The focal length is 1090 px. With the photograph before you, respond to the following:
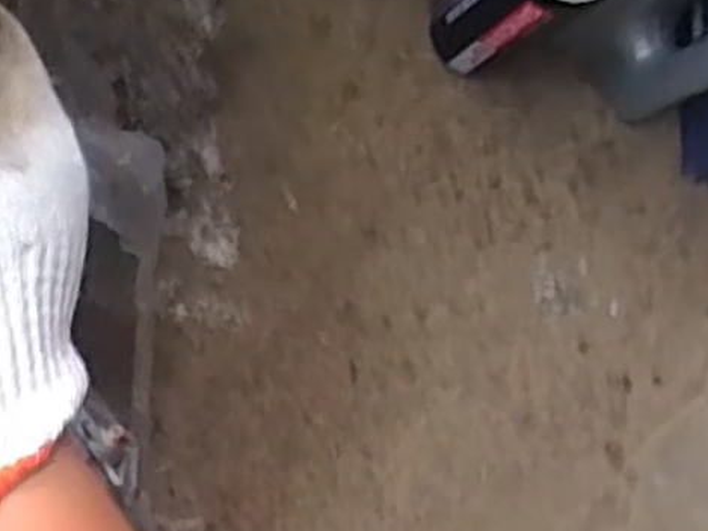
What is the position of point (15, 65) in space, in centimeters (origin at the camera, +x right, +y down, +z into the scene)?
(-9.8, -5.8, 31.4)

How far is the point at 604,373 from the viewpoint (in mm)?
720

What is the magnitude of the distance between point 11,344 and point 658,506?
52.5cm

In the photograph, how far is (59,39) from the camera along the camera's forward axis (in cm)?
54.9

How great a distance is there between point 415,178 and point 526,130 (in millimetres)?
80

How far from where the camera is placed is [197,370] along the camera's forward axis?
644 millimetres

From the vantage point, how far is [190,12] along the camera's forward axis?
0.67 m

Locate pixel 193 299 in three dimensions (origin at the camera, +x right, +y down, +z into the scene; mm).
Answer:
(-96, 20, 651)

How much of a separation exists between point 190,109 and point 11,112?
1.170 feet

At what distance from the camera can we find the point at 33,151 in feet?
0.97

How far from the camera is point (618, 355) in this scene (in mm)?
725

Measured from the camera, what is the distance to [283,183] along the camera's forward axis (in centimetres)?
67.2

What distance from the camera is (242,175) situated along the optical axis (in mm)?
671

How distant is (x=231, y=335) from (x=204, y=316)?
0.066 feet

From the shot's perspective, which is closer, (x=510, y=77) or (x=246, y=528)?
(x=246, y=528)

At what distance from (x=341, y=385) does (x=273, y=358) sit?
45 millimetres

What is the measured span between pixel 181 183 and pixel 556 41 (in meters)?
0.25

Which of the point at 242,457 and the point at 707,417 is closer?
the point at 242,457

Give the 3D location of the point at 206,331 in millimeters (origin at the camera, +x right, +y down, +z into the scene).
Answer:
(-89, 39, 649)

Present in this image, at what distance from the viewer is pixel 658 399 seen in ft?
2.38
